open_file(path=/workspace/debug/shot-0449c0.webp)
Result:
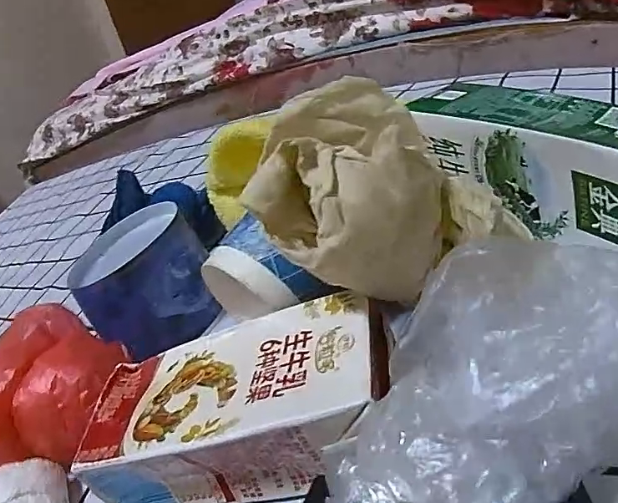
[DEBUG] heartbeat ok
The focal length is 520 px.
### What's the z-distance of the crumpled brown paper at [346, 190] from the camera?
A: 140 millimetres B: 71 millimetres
A

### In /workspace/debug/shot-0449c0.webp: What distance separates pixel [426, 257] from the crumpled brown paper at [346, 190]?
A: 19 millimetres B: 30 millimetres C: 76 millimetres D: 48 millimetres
B

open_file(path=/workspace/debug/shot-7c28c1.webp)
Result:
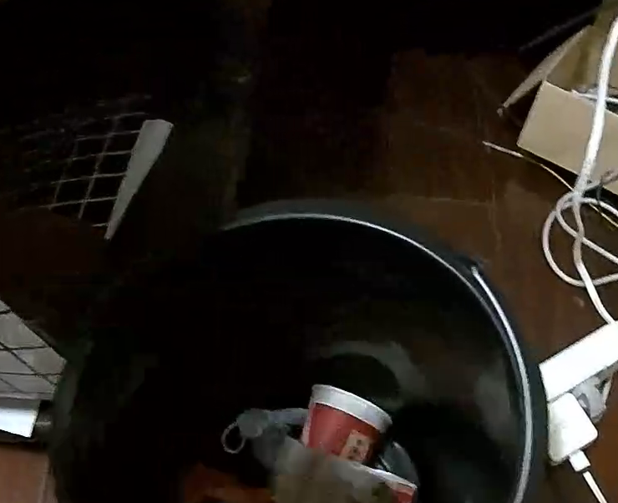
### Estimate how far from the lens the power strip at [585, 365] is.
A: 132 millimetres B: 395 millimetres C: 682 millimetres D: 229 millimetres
B

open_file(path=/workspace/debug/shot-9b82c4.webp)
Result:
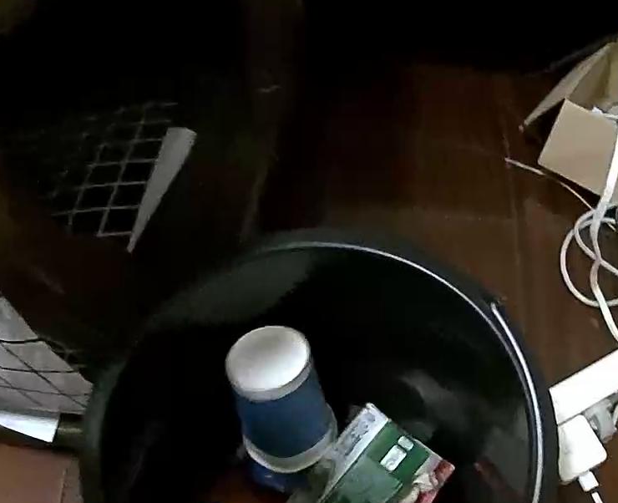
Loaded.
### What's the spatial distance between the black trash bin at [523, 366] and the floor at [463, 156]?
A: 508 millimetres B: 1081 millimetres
A

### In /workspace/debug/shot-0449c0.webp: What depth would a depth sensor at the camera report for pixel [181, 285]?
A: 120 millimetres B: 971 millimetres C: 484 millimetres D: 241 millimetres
D

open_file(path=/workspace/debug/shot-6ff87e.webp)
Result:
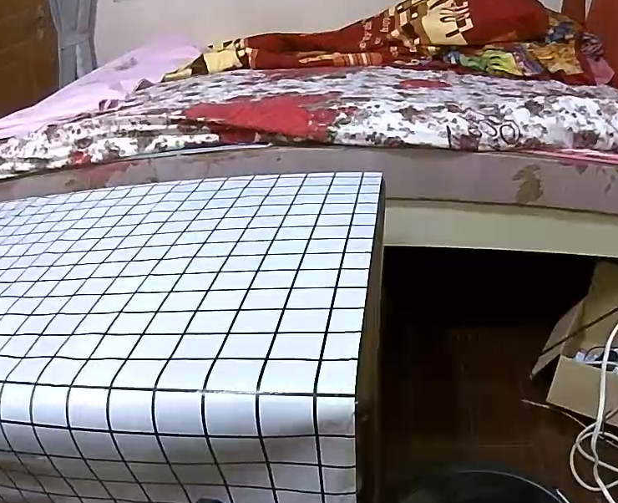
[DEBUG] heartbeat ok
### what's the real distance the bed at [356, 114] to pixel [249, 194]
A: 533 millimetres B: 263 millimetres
B

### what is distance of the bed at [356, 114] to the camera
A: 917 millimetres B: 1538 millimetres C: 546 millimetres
A

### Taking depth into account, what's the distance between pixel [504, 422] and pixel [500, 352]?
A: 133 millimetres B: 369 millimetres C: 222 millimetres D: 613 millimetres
C

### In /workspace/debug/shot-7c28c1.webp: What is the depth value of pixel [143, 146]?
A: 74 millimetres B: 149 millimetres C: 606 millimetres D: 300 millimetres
C

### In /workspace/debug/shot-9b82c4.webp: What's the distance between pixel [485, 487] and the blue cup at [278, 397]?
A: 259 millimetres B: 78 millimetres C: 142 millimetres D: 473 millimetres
C

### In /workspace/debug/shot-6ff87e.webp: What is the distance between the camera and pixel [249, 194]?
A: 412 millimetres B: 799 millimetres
B

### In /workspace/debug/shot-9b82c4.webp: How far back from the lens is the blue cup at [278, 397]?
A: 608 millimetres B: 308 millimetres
B

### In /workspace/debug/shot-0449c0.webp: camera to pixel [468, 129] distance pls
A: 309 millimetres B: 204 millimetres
B

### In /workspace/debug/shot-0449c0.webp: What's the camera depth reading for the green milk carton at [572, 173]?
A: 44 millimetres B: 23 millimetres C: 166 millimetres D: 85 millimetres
C

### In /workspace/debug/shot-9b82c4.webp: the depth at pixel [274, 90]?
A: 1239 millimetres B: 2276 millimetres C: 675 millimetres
C

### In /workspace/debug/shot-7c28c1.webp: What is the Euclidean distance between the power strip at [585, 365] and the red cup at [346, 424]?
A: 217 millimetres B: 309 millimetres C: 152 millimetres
A

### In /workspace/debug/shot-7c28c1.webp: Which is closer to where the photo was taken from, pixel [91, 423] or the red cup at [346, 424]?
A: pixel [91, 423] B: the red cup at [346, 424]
A

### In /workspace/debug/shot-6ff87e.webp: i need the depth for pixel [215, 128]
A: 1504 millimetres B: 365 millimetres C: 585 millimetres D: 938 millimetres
D

